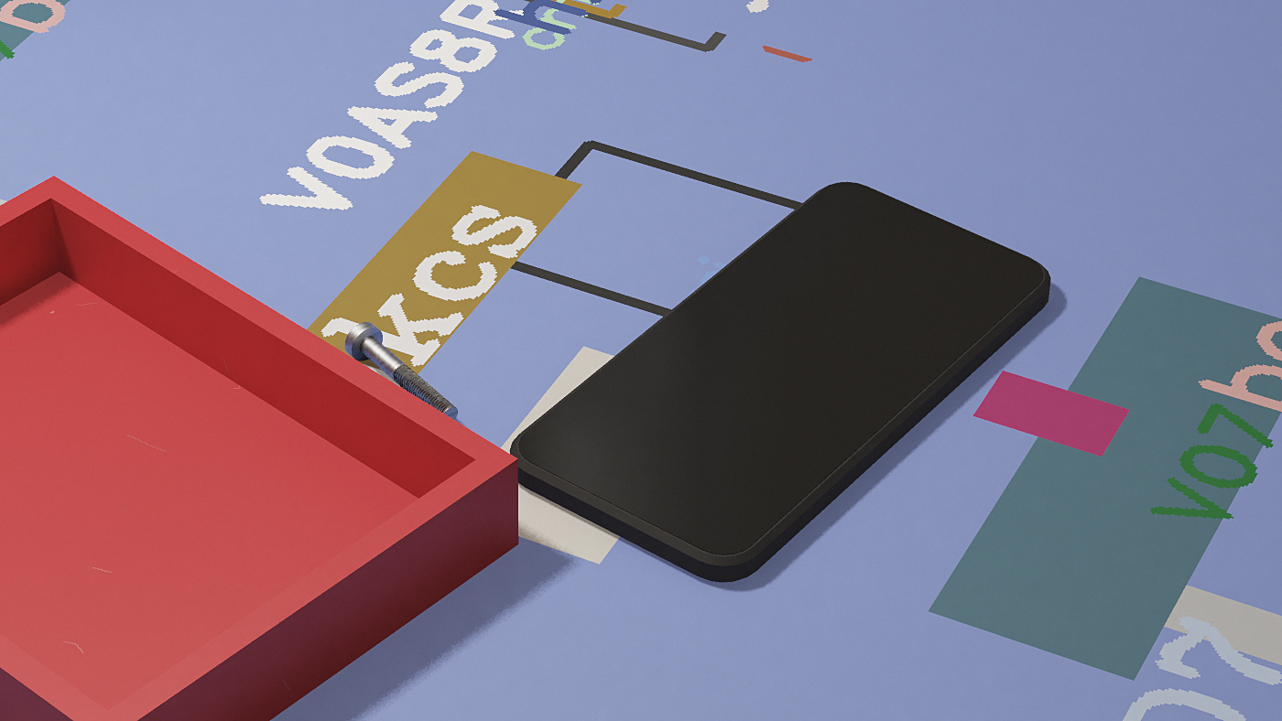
The range from the camera to the bolt at (373, 349) is 85.8 cm.
The estimated distance from the phone at (780, 380) to the bolt at (373, 349) is 10.0 cm.
The phone at (780, 380) has a depth from the camera of 84.9 cm.
The distance between the lens and the point at (306, 121) is 94.5 cm.
